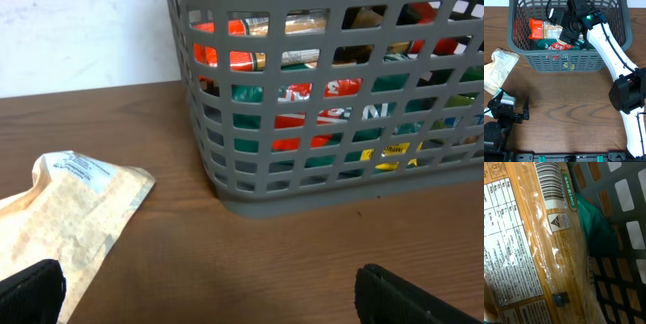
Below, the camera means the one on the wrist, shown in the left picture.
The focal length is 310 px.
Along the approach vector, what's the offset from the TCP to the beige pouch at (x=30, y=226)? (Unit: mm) 140 millimeters
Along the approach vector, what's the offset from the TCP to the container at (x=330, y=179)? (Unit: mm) 177 millimeters
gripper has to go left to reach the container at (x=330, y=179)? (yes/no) no
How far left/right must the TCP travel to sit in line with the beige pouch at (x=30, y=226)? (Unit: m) left: 0.153 meters
